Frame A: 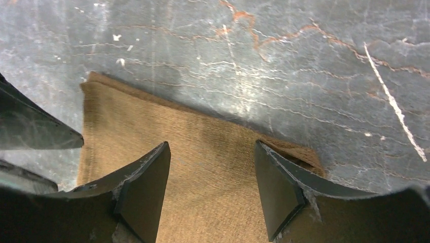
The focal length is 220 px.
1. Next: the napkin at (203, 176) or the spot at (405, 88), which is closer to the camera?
the spot at (405, 88)
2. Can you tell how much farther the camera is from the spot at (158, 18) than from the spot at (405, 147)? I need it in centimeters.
7.1 centimetres
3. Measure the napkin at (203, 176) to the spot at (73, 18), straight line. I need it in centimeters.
23.5 centimetres
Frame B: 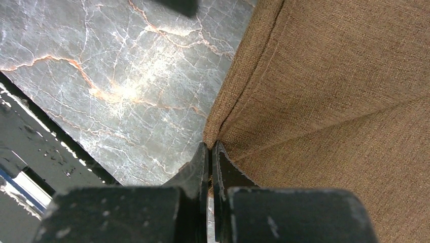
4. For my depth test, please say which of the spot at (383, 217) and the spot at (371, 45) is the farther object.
the spot at (383, 217)
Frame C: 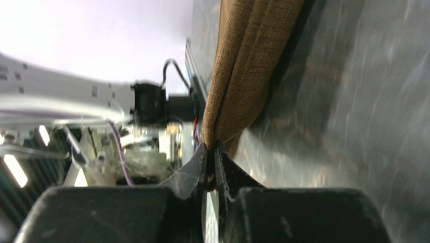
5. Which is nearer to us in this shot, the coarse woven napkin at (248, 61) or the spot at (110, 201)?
the spot at (110, 201)
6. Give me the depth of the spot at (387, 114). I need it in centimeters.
8.5 centimetres
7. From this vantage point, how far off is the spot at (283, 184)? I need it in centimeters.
16.0 centimetres
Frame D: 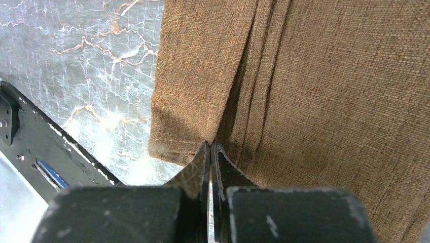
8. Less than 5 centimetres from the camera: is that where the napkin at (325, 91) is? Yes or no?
no
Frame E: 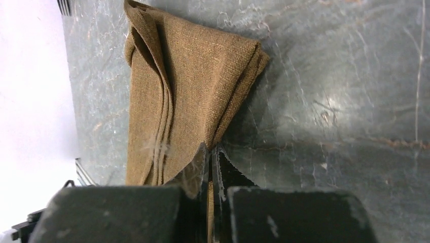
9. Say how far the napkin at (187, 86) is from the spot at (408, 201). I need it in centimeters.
14.6 centimetres
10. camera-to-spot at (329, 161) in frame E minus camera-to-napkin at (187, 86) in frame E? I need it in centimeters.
-7.0 centimetres
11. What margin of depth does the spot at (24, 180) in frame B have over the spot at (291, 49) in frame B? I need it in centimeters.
4.3 centimetres
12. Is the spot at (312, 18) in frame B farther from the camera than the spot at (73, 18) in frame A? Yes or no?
no
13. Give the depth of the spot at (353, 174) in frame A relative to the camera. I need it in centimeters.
13.1 centimetres
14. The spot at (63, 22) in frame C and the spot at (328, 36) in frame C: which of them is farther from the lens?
the spot at (63, 22) in frame C
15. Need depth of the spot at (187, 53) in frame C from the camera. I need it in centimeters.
65.7 centimetres
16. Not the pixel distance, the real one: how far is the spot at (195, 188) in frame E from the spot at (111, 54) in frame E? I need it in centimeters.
31.7 centimetres
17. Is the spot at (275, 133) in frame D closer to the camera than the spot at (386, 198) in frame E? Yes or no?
no
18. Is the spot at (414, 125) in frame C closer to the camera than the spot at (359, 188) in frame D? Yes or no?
yes
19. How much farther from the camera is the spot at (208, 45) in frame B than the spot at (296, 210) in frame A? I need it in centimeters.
8.5 centimetres
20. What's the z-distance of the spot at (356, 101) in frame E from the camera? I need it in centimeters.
9.5 centimetres
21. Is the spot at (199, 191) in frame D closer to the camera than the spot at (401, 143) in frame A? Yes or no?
yes
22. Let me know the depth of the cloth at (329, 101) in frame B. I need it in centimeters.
14.9 centimetres
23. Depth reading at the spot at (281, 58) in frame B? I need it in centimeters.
14.6 centimetres
